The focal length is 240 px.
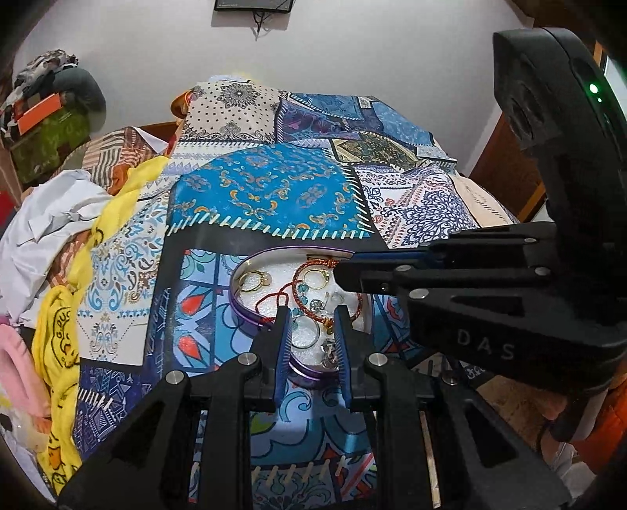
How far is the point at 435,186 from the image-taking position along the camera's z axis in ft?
0.960

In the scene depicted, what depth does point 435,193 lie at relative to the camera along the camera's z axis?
0.908 ft

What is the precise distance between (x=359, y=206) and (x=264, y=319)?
190 mm

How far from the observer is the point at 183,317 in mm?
153

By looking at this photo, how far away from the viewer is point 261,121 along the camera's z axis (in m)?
0.485

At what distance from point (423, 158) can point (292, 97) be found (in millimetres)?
409

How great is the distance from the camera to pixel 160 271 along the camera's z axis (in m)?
0.180

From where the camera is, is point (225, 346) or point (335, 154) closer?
point (225, 346)

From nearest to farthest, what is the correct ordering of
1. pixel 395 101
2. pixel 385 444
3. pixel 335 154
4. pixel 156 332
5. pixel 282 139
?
pixel 385 444
pixel 156 332
pixel 335 154
pixel 282 139
pixel 395 101

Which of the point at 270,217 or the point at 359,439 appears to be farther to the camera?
the point at 270,217

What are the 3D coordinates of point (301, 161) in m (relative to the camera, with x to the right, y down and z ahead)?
(-0.019, -0.138, 0.345)

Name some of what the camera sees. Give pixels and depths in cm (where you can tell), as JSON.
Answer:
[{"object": "patchwork bedspread", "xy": [270, 195], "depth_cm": 26.4}, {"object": "thin silver ring", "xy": [306, 334]}, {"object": "purple-rimmed heart-shaped tin", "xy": [258, 320], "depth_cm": 13.8}, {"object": "red cord", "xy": [274, 298]}]

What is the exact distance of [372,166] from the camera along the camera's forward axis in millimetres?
342

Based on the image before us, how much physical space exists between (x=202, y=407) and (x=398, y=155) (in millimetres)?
550

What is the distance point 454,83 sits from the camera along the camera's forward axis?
1.234 m

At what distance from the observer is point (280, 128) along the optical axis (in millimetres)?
527

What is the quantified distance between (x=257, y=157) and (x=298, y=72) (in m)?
1.228

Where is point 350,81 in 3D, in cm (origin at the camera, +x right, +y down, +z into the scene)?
(22.3, -106.2, 120.3)
